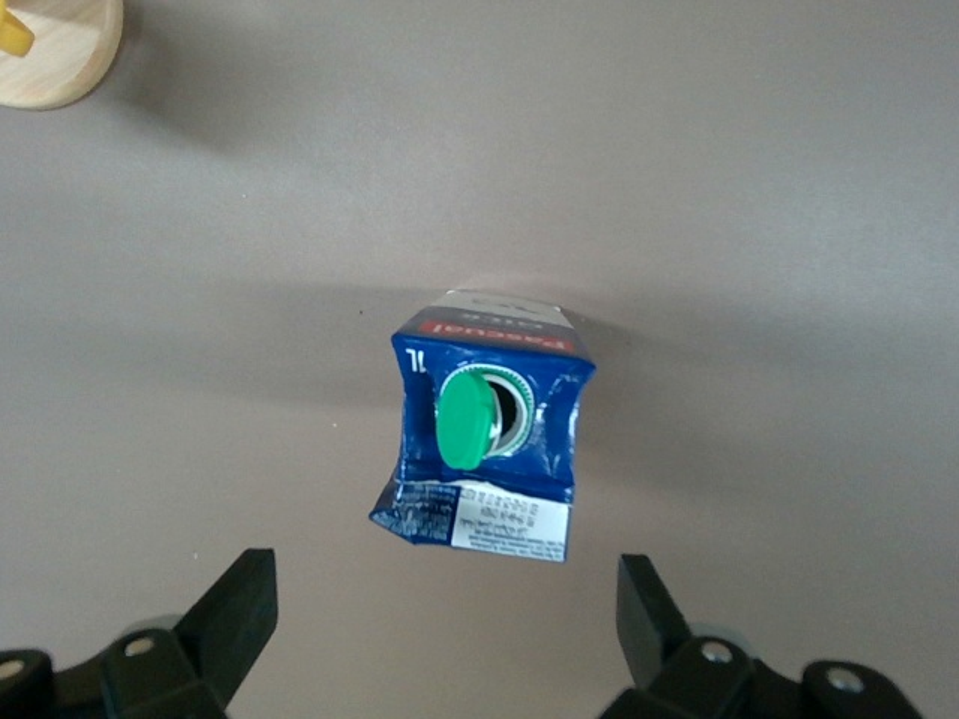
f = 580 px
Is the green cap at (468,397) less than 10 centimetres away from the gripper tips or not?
yep
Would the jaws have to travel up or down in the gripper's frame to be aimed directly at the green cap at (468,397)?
up
